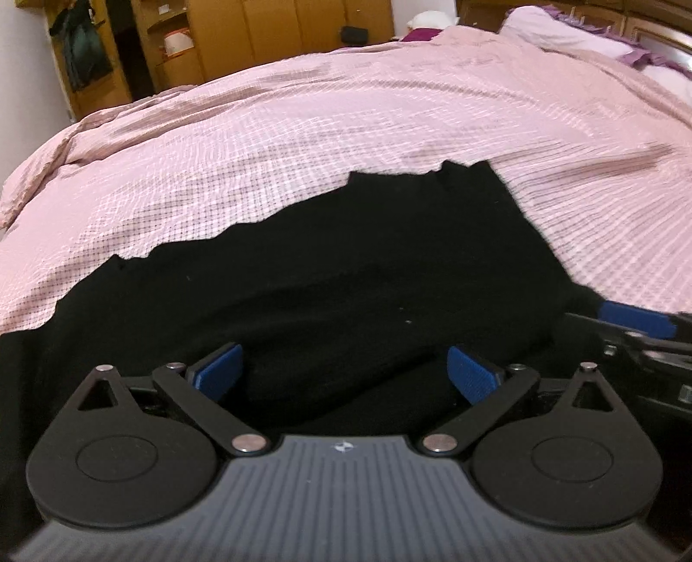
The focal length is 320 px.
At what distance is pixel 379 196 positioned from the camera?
0.264m

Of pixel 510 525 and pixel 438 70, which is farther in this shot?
pixel 438 70

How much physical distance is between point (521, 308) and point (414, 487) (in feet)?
0.483

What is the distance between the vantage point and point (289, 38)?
2027 mm

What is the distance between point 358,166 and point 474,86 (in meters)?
0.400

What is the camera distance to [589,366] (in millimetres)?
83

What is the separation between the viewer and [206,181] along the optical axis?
1.109ft

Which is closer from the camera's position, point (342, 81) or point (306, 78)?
point (342, 81)

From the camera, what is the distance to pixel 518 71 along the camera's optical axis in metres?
0.663

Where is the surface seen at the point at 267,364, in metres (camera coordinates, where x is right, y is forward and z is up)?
(-0.042, 0.164, -0.048)

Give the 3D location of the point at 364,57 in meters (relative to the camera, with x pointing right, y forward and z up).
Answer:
(0.054, 0.817, 0.646)

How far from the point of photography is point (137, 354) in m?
0.180

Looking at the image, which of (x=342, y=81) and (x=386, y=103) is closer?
(x=386, y=103)

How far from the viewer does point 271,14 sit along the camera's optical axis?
1854 mm

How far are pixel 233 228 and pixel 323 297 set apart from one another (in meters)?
0.123

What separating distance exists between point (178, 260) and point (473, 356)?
23.2 cm

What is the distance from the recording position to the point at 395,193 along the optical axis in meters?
0.264

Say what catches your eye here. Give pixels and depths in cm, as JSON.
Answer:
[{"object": "bed", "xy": [302, 130], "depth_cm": 41.7}, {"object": "garment", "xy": [328, 285], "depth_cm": 20.1}]
